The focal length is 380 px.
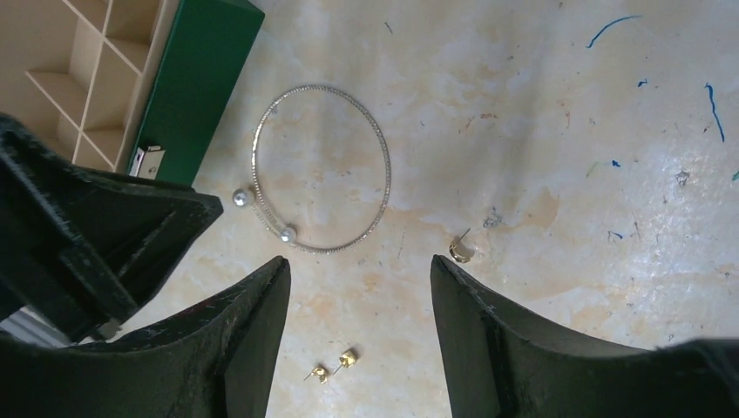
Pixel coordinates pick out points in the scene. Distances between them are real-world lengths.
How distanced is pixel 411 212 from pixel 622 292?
11.4 centimetres

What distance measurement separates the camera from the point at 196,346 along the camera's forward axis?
0.220ft

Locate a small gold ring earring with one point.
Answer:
[459, 248]

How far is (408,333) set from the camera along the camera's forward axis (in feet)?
0.80

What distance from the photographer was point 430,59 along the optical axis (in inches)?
7.78

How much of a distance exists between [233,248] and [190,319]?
8.79 inches

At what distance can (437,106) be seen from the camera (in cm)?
20.1

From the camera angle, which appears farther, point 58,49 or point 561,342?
point 58,49

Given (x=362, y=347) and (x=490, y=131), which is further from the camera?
(x=362, y=347)

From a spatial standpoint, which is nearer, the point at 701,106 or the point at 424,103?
the point at 701,106

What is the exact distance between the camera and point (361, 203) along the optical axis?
0.24 meters

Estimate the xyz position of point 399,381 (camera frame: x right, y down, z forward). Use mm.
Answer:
(20, 116, 255)

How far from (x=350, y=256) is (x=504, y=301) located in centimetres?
15.8

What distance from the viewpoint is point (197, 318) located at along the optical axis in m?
0.08

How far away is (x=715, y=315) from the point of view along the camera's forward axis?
168 millimetres

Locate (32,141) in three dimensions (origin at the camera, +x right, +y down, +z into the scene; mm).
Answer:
(-117, -24, 129)

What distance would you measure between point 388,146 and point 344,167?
32 millimetres

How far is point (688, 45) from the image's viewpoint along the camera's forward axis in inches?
5.96

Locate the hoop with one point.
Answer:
(388,174)
